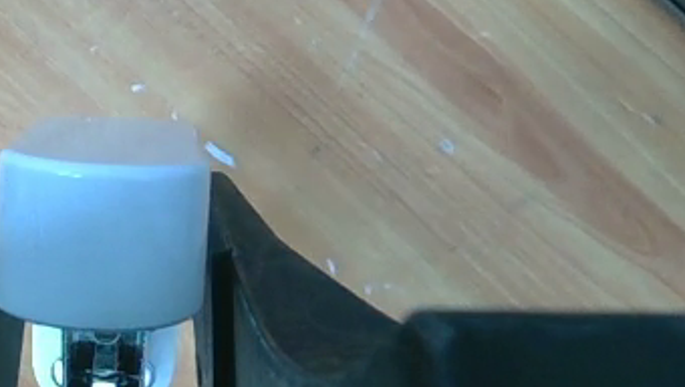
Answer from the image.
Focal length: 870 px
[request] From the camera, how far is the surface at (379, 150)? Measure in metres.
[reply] 0.215 m
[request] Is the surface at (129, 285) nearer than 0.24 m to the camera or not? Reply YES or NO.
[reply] YES
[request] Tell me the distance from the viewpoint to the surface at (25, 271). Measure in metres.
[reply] 0.098 m
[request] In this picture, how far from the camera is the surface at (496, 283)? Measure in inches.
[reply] 8.8 in
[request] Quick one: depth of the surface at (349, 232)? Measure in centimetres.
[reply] 21.9 cm
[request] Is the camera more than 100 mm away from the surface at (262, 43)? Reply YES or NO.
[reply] YES
